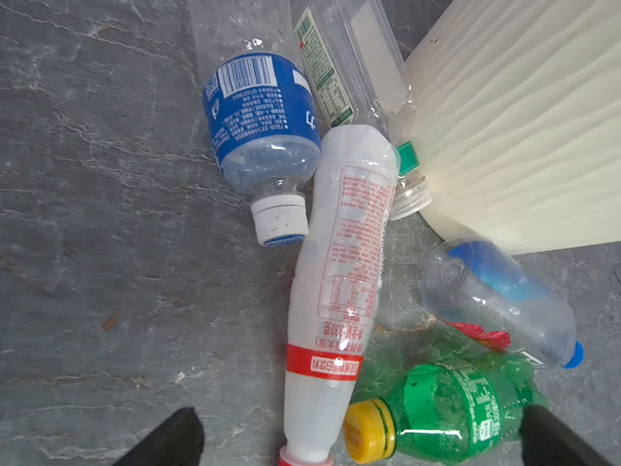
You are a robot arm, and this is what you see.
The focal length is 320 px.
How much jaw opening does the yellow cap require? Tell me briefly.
3.1cm wide.
